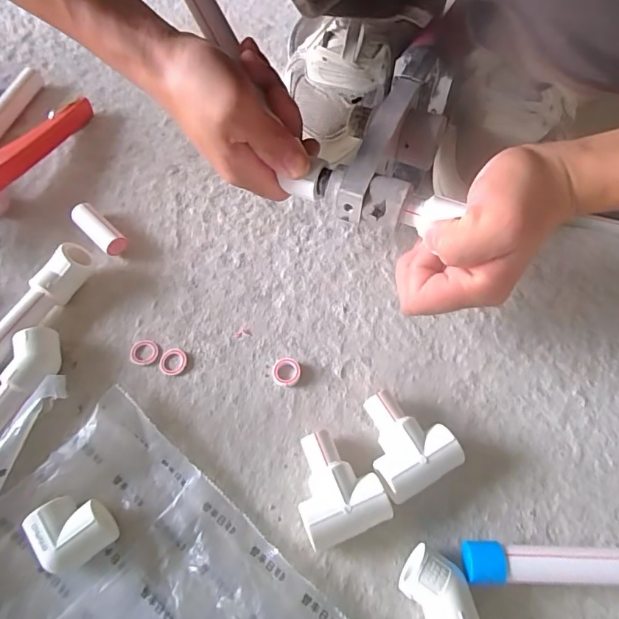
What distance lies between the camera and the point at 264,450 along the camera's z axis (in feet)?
1.08

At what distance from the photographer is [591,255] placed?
15.97 inches

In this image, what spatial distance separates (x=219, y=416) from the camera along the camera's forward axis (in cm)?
33.9

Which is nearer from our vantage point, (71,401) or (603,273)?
(71,401)

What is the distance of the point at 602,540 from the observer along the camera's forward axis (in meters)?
0.30

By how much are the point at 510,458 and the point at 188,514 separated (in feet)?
0.73

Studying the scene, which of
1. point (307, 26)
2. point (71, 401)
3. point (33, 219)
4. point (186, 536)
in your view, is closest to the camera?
point (186, 536)

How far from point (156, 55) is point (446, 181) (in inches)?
9.76

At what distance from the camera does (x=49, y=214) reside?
16.77 inches

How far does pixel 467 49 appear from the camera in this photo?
40.9 cm

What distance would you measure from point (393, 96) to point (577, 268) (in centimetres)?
21.4

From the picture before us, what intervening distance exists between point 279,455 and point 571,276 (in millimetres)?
284

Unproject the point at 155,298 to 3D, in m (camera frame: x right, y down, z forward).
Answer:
(-0.127, -0.009, 0.383)

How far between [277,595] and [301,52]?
17.91 inches

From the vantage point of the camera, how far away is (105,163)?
1.487ft

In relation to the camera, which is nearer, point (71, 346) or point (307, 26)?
point (71, 346)

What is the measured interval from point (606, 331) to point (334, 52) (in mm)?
332

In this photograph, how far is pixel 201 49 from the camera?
28.6 centimetres

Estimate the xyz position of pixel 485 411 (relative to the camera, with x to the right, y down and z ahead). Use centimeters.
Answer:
(12.9, 7.5, 34.2)

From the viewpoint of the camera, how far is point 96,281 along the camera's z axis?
0.39 metres

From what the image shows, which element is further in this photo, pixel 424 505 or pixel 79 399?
pixel 79 399

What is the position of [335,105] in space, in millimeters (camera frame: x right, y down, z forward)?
(23, -181, 415)

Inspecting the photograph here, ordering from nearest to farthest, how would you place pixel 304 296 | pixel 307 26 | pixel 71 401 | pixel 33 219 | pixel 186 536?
1. pixel 186 536
2. pixel 71 401
3. pixel 304 296
4. pixel 33 219
5. pixel 307 26
